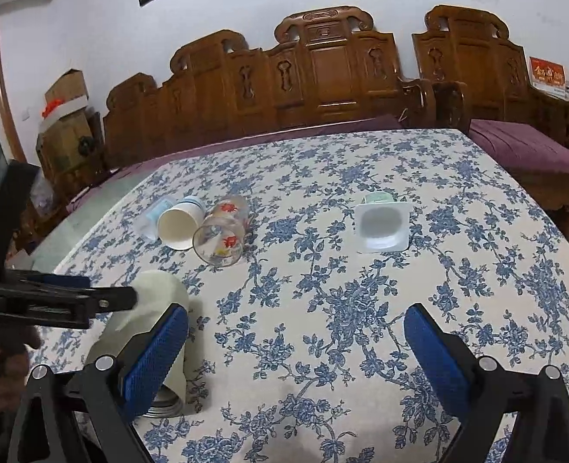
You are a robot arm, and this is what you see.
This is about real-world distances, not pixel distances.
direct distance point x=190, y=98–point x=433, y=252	1.624 metres
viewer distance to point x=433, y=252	0.280 metres
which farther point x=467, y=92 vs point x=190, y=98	point x=190, y=98
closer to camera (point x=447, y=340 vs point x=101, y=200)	point x=447, y=340
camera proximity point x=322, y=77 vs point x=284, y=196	point x=284, y=196
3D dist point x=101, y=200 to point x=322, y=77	1.170 metres
